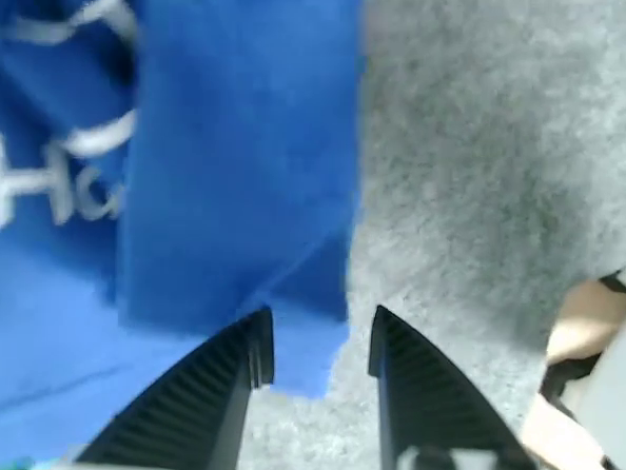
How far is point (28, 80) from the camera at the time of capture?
10.3cm

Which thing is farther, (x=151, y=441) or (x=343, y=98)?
(x=343, y=98)

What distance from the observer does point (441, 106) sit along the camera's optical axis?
0.13 metres

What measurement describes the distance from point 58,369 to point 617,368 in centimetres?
16.7

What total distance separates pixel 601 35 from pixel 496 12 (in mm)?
35

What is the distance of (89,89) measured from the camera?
108mm

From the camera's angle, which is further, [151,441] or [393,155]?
[393,155]

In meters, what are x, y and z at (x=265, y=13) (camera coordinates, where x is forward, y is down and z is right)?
(0.113, -0.052, -0.011)

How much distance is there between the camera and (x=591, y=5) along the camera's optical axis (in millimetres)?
131

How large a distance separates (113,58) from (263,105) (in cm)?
3.7

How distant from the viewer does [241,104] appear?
4.80 inches

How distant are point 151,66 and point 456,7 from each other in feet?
0.25

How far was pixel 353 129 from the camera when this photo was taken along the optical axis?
128 mm

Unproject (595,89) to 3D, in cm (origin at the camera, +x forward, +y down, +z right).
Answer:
(14.3, -4.2, 8.2)

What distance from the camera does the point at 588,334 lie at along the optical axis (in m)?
0.15

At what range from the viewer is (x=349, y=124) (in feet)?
0.42

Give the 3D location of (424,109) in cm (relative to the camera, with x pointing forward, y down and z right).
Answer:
(13.1, -3.4, 3.0)

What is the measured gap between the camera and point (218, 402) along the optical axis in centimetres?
9.7

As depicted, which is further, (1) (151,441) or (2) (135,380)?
(2) (135,380)

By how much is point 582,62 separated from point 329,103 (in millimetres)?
73
